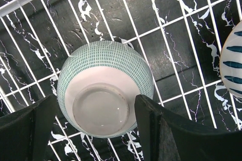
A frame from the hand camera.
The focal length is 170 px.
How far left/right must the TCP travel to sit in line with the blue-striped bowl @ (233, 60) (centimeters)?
Right 13.4 centimeters.

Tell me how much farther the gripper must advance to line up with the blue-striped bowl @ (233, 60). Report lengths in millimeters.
Approximately 33 millimeters.

